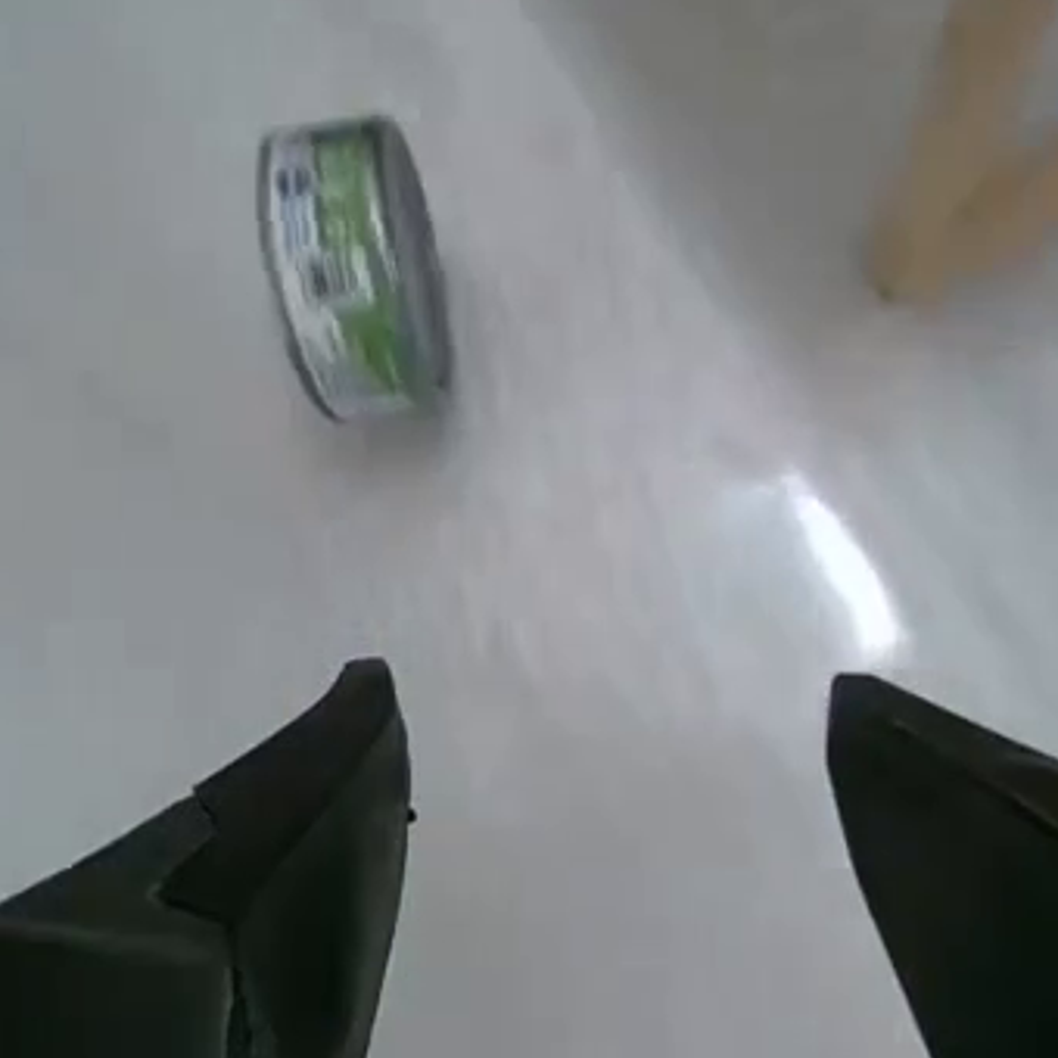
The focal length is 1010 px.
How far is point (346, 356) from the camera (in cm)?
26.5
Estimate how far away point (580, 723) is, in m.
0.303
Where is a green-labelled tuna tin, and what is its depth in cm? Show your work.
Location: (343, 216)
Endpoints: (320, 124), (388, 415)
Size in the image = √((388 - 320)² + (415 - 124)²) = 299 px
Actual size ≈ 7.8 cm
Distance = focal length × actual size / size in the image = 1010 × 7.8 / 299 = 26.3 cm
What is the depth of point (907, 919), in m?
0.089
